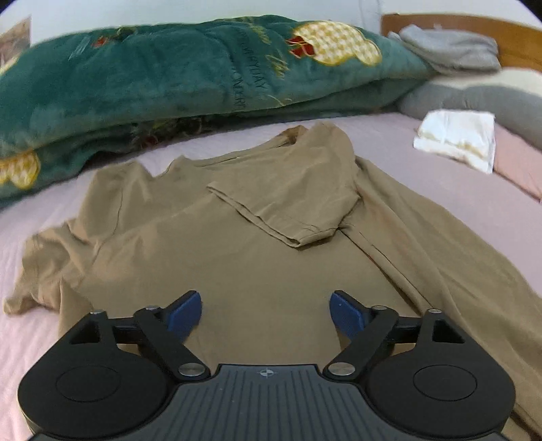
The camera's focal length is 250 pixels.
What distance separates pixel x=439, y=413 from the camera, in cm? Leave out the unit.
3.5
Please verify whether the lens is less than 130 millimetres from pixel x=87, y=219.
no
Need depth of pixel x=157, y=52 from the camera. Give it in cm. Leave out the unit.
35.8
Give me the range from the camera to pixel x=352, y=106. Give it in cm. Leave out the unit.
59.4
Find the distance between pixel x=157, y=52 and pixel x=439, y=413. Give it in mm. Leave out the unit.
561
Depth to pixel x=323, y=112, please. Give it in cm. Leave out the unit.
57.4
